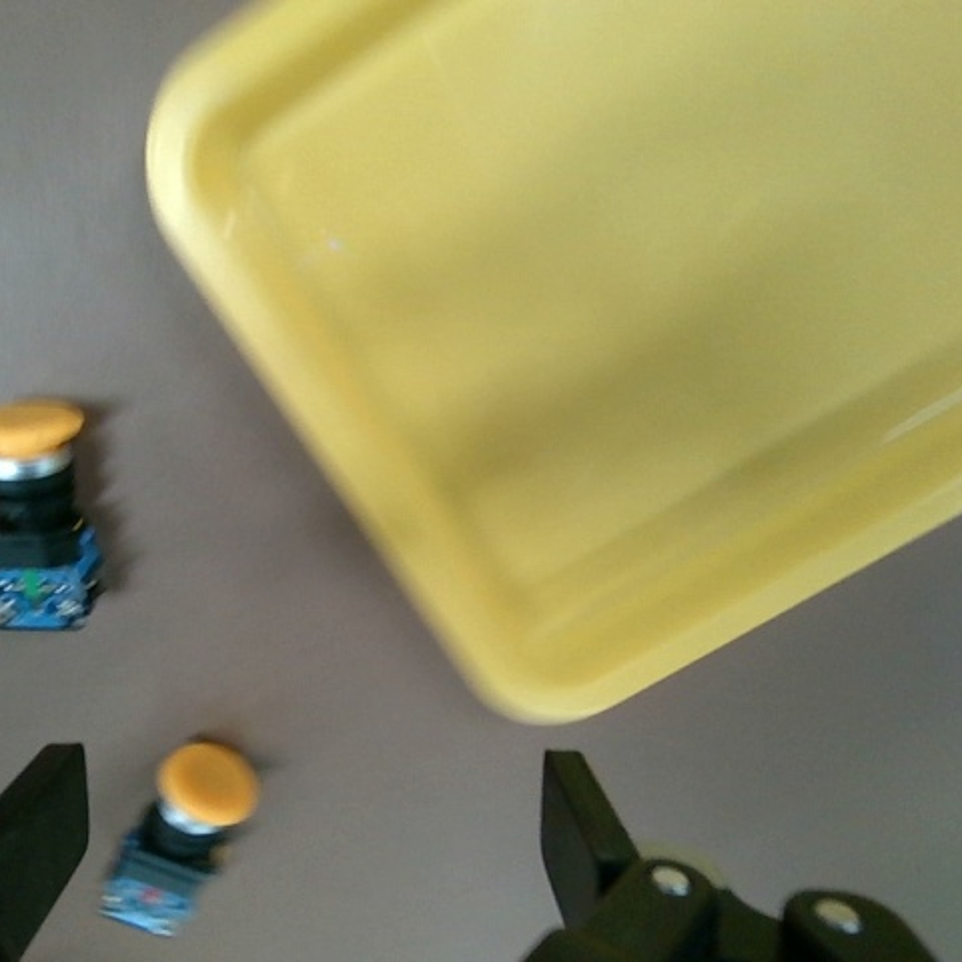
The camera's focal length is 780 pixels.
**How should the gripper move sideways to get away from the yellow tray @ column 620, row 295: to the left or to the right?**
left

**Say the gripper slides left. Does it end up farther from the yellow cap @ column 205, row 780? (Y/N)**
N

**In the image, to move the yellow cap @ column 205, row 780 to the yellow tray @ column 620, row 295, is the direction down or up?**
up

